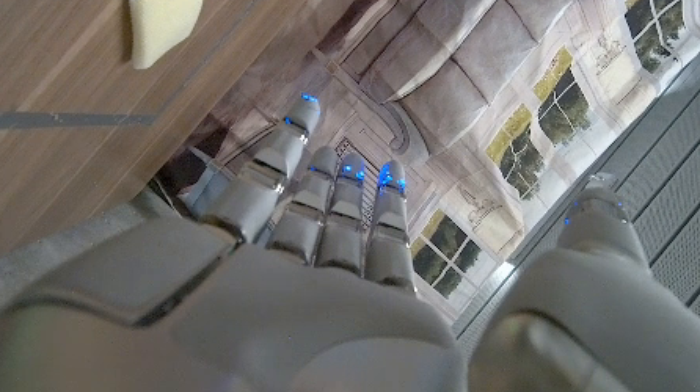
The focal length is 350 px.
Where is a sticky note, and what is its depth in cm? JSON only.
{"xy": [164, 8], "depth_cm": 32.0}
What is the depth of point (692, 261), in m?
1.36
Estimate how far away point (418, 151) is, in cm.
90.0
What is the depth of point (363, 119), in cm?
87.1
